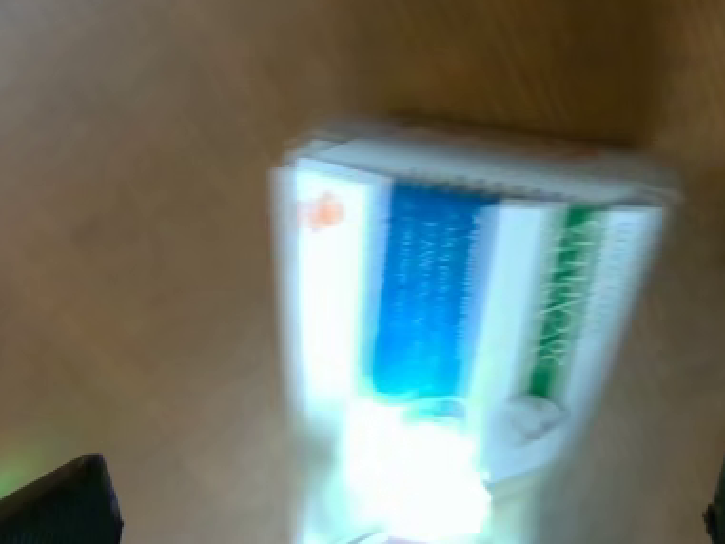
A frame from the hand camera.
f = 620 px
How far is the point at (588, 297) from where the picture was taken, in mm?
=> 81 mm
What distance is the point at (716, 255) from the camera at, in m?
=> 0.102 m
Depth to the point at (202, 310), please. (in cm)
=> 13.6 cm
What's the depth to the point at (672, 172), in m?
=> 0.098 m
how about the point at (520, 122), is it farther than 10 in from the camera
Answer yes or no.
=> No
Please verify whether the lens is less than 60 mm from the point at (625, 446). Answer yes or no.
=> No
